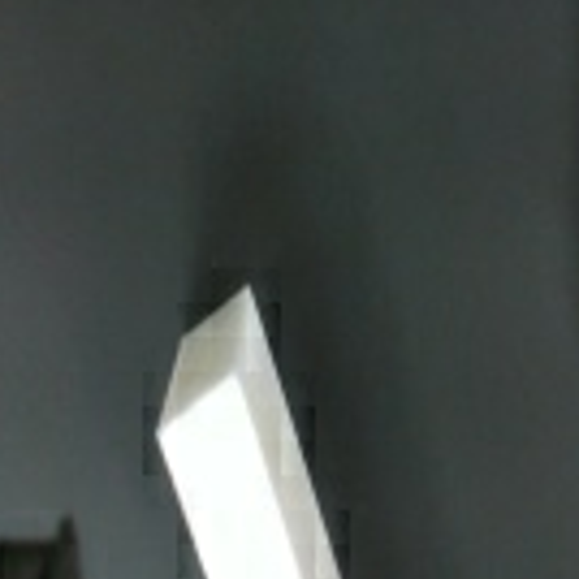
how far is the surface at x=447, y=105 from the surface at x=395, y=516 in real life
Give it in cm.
6.8
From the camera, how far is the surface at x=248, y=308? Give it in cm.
17.8
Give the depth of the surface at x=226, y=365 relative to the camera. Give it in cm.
15.5
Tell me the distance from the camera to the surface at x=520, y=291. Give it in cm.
17.9
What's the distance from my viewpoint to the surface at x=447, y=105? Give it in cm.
17.0
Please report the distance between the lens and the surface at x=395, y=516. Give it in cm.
19.5
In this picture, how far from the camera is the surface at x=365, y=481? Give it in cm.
19.3
